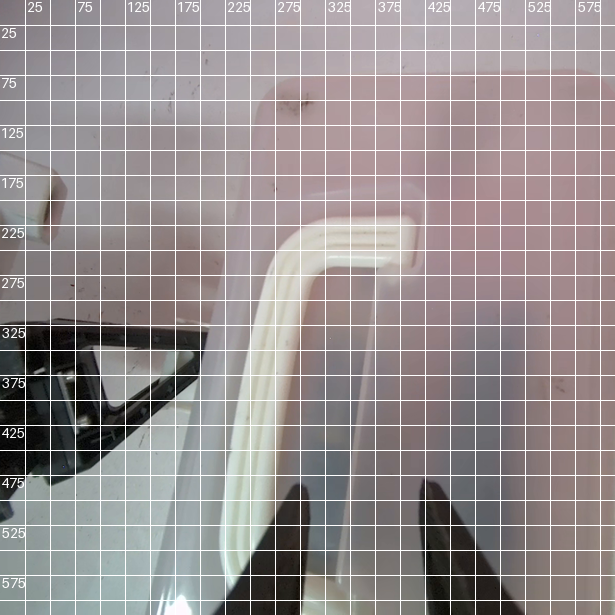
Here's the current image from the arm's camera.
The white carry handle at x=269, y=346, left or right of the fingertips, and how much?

3.0 cm to the left

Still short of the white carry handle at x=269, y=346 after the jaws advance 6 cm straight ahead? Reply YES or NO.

NO

